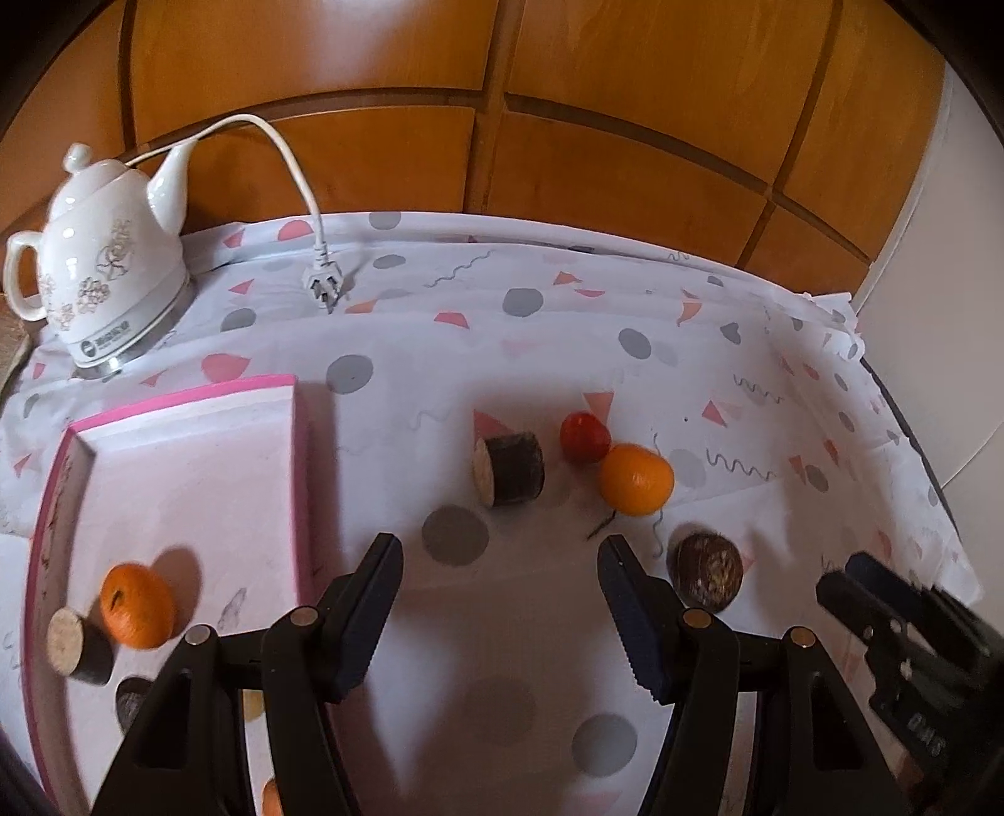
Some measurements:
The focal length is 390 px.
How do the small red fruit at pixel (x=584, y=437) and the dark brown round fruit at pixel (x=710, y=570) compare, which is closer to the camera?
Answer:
the dark brown round fruit
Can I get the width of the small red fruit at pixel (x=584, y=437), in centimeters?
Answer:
2.7 centimeters
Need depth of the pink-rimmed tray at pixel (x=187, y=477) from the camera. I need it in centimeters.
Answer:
15.8 centimeters
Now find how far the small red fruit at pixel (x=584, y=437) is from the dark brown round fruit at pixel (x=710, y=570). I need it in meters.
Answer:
0.097 meters
